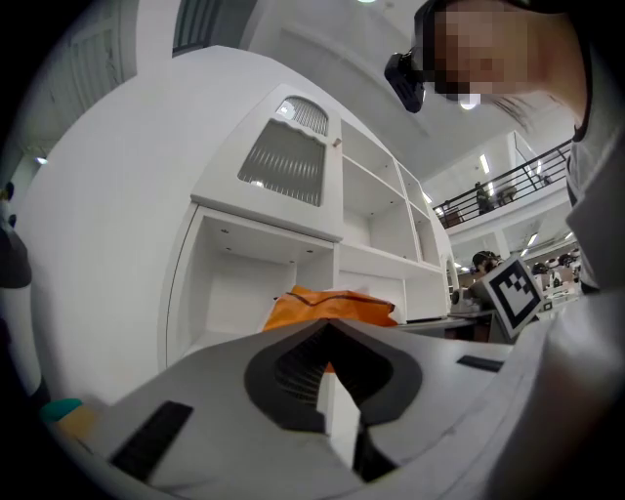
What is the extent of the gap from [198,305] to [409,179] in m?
1.16

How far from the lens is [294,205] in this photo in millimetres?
271

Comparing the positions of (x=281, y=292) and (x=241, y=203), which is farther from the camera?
(x=281, y=292)

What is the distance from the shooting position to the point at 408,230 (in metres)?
0.56

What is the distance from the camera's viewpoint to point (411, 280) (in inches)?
30.67

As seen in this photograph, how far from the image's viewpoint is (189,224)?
185mm

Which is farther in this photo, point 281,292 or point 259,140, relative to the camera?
point 281,292

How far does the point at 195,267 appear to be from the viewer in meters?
0.21

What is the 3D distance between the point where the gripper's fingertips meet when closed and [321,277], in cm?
21.8

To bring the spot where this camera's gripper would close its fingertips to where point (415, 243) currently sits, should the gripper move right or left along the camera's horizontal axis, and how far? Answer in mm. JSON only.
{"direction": "right", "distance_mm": 380}

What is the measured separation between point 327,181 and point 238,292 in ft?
1.28

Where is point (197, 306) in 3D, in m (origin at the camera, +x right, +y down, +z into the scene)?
(-0.245, 0.120, 0.237)

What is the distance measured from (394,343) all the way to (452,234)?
4.31m

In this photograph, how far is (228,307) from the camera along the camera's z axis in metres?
0.36

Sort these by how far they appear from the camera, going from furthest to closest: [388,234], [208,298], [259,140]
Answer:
[388,234] → [208,298] → [259,140]

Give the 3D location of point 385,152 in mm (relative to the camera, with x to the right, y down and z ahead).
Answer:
(365, -519, 686)

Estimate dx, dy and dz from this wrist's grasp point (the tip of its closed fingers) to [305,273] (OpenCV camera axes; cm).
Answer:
(-4.6, 2.3, 30.3)

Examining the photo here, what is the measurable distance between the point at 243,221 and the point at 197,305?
199 millimetres

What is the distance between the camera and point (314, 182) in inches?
12.69

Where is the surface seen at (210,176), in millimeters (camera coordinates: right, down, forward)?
(-183, -120, 201)

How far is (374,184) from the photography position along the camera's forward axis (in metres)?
0.54

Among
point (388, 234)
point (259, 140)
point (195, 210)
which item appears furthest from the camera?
point (388, 234)

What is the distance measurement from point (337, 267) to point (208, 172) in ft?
0.99

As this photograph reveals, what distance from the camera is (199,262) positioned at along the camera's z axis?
0.731 ft

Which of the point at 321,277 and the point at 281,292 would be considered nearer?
the point at 321,277

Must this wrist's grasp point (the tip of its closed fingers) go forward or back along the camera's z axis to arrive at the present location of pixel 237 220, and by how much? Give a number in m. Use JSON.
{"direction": "forward", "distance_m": 0.117}

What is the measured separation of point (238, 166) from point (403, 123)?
495.5 cm
